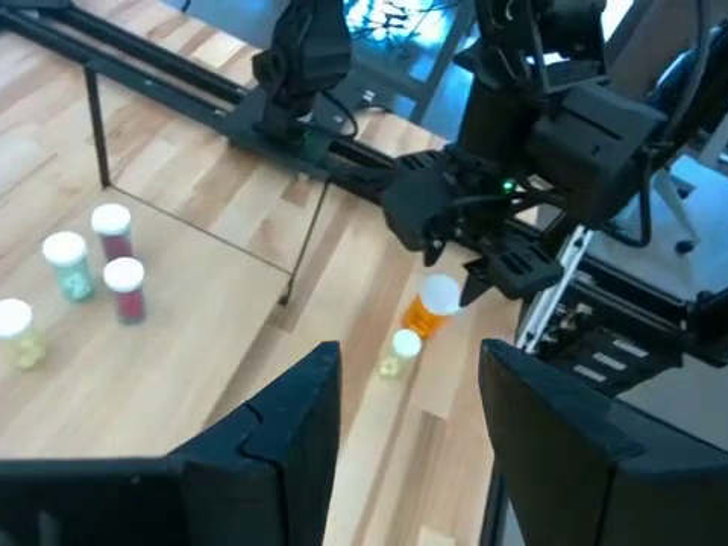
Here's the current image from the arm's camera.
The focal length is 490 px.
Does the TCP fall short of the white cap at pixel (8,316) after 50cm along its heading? no
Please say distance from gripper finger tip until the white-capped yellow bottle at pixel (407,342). Estimated at 34.1cm.
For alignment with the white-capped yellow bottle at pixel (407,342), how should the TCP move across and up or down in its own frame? Move the gripper 2.6cm right and 15.2cm down.
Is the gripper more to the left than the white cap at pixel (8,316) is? no
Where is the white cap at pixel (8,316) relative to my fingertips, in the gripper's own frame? You'd move 24.3cm left, 7.6cm down and 19.1cm forward.
